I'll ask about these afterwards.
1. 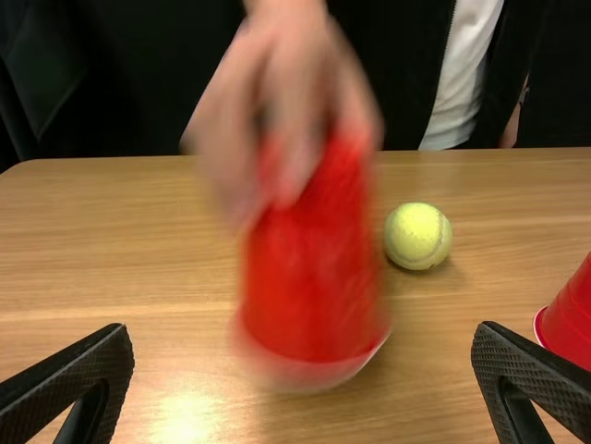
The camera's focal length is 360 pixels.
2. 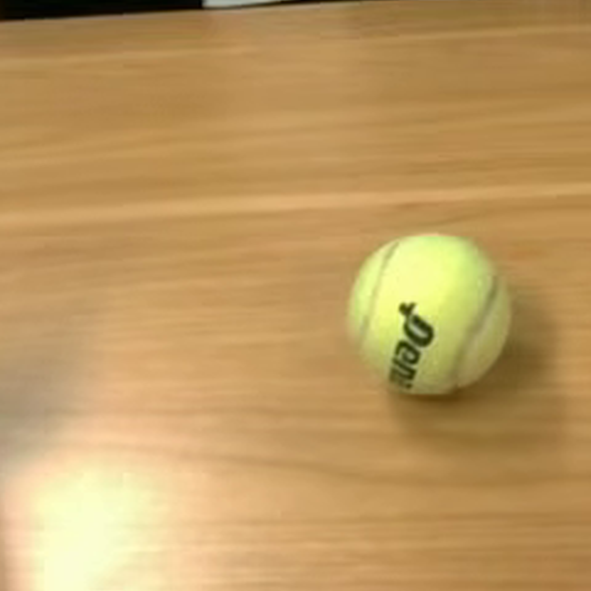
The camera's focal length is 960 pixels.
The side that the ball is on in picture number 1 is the right.
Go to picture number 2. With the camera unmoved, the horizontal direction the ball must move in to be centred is left.
